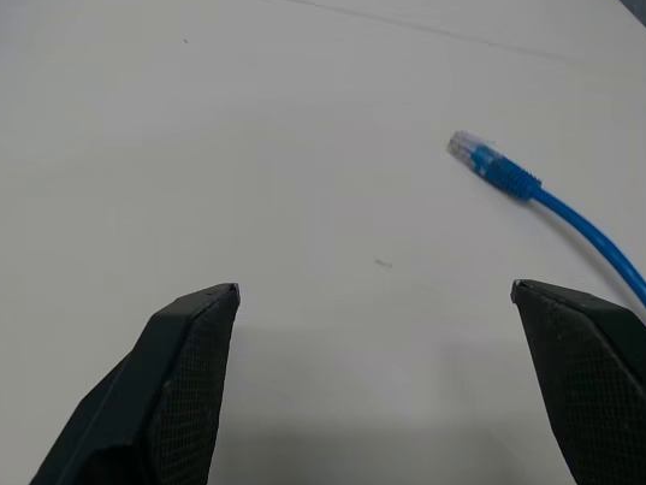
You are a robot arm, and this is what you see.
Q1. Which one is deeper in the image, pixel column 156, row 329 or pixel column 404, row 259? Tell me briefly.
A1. Pixel column 404, row 259 is more distant.

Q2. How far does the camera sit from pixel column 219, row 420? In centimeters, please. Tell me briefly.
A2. Close to 9.6 centimetres.

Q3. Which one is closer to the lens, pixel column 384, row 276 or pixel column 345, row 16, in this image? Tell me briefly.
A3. That's pixel column 384, row 276.

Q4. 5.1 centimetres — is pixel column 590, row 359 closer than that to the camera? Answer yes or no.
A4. No.

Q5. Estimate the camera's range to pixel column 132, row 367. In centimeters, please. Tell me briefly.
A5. About 6.6 centimetres from the camera.

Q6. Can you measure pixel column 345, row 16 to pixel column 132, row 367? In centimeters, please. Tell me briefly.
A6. The distance is about 25.6 centimetres.

